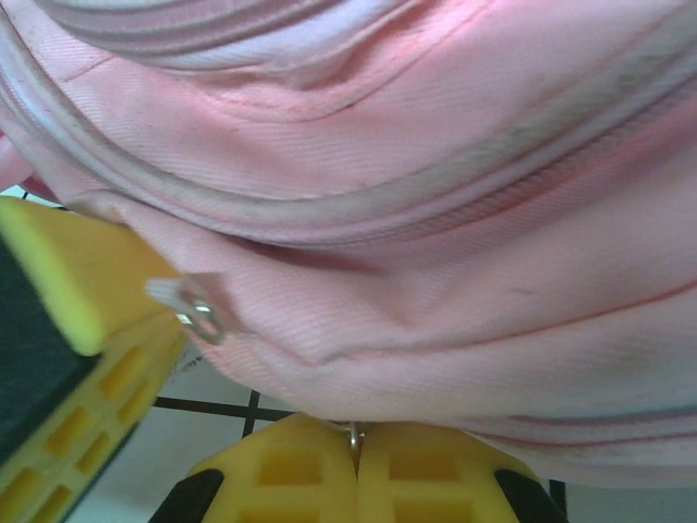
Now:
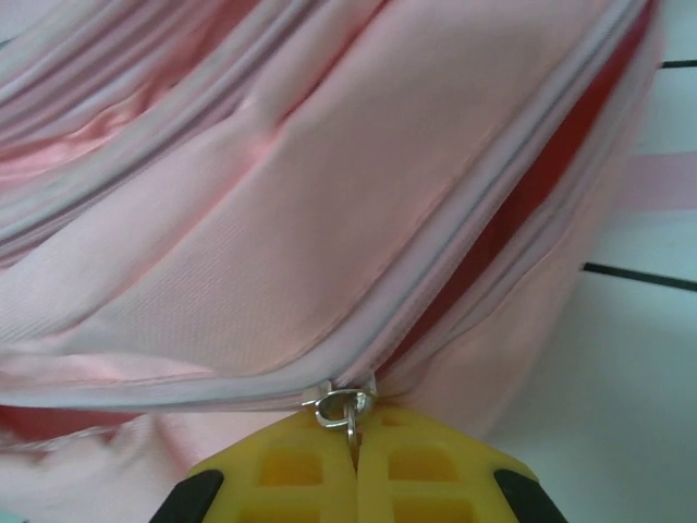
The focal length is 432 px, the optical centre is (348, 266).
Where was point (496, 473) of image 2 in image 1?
on the gripper
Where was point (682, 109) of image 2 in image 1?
out of view
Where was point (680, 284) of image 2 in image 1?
out of view
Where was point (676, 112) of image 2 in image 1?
out of view
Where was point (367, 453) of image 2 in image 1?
on the gripper
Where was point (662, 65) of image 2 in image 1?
out of view
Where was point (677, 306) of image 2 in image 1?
out of view
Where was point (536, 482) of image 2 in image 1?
on the gripper
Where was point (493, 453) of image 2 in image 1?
on the gripper
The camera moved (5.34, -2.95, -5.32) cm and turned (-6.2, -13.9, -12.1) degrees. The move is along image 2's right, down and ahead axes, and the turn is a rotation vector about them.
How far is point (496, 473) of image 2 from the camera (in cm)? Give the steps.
Match in image 1: it moves with the camera, so can't triangulate
Depth by eye ≈ 6.1 cm
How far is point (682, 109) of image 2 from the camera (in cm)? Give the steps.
Match in image 1: out of view, so can't triangulate
Depth by eye ≈ 17.4 cm
